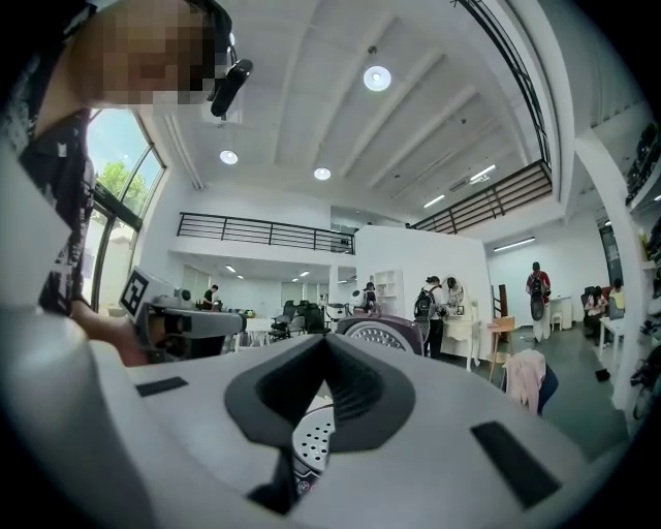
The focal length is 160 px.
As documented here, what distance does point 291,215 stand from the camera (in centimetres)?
551.6

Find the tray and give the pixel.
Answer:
[310, 439]

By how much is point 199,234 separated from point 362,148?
246.52 inches

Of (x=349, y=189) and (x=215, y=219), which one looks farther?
(x=349, y=189)

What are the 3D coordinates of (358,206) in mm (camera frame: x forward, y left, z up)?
(6678, -1341, 2391)

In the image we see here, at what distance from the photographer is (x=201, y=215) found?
4197 millimetres

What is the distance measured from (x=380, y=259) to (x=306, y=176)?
4.54 m

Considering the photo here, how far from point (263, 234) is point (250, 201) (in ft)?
4.34

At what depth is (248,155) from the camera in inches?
189.41

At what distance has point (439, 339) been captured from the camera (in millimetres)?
2181

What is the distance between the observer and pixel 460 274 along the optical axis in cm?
231.5

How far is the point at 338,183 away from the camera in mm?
6465

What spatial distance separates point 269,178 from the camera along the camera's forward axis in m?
5.41

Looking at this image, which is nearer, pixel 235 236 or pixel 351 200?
pixel 235 236

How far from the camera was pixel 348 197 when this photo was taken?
6.55 metres

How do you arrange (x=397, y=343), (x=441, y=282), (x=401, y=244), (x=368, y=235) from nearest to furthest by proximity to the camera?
(x=397, y=343) → (x=441, y=282) → (x=401, y=244) → (x=368, y=235)

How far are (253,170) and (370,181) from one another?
498.9 cm

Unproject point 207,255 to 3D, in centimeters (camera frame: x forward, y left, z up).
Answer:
(407.9, 373.6, 12.0)
